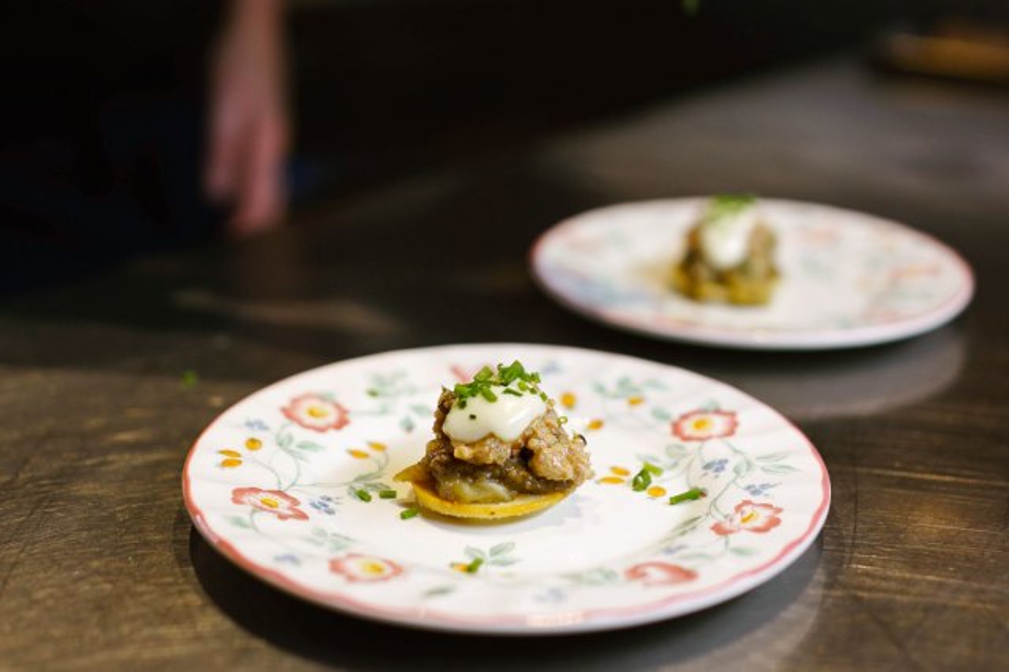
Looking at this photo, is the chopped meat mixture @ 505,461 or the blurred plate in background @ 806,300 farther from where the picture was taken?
It's the blurred plate in background.
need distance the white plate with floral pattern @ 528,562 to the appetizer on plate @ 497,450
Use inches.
My estimate is 1.7 inches.
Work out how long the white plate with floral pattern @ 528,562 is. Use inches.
around 7.3 inches
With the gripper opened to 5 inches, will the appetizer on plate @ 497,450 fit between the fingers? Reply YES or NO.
YES
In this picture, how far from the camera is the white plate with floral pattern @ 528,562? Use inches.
The depth is 20.8 inches.
